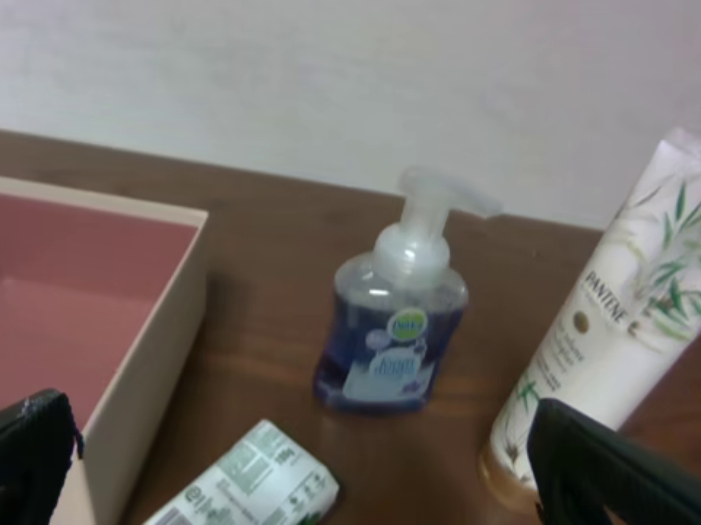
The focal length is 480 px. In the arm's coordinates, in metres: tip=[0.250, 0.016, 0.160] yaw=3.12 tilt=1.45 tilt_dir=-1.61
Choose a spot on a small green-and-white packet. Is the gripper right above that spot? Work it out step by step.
Small green-and-white packet: pixel (256, 483)
Where the gripper would land: below the image
Offset right in the image ≈ -0.008 m
Offset up in the image ≈ 0.080 m
Image right, in the arm's axes = (cos(yaw), sin(yaw)) = (cos(3.12), sin(3.12)) = (-1.000, 0.022)
Image up, in the arm's axes = (-sin(yaw), cos(yaw)) = (-0.022, -1.000)
Move = offset right · image right + offset up · image up = -0.008 · (-1.000, 0.022) + 0.080 · (-0.022, -1.000) = (0.006, -0.080) m
Target = tip + move = (0.250, 0.016) + (0.006, -0.080) = (0.256, -0.064) m
Length of the move = √(0.006² + (-0.080)²) = 0.080 m
Lined up (within 0.02 m)? 0.080 ≥ 0.02, so no
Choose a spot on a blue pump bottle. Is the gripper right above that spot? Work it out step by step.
Blue pump bottle: pixel (399, 315)
Where the gripper would land: below the image
Offset right in the image ≈ 0.064 m
Offset up in the image ≈ 0.145 m
Image right, in the arm's axes = (cos(yaw), sin(yaw)) = (cos(3.12), sin(3.12)) = (-1.000, 0.022)
Image up, in the arm's axes = (-sin(yaw), cos(yaw)) = (-0.022, -1.000)
Move = offset right · image right + offset up · image up = 0.064 · (-1.000, 0.022) + 0.145 · (-0.022, -1.000) = (-0.067, -0.144) m
Target = tip + move = (0.250, 0.016) + (-0.067, -0.144) = (0.183, -0.128) m
Length of the move = √((-0.067)² + (-0.144)²) = 0.159 m
Lined up (within 0.02 m)? 0.159 ≥ 0.02, so no
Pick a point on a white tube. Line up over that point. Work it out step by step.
White tube: pixel (612, 315)
Where the gripper would land: below the image
Offset right in the image ≈ 0.141 m
Offset up in the image ≈ 0.098 m
Image right, in the arm's axes = (cos(yaw), sin(yaw)) = (cos(3.12), sin(3.12)) = (-1.000, 0.022)
Image up, in the arm's axes = (-sin(yaw), cos(yaw)) = (-0.022, -1.000)
Move = offset right · image right + offset up · image up = 0.141 · (-1.000, 0.022) + 0.098 · (-0.022, -1.000) = (-0.143, -0.095) m
Target = tip + move = (0.250, 0.016) + (-0.143, -0.095) = (0.107, -0.079) m
Length of the move = √((-0.143)² + (-0.095)²) = 0.172 m
Already lined up (within 0.02 m)? 0.172 ≥ 0.02, so no
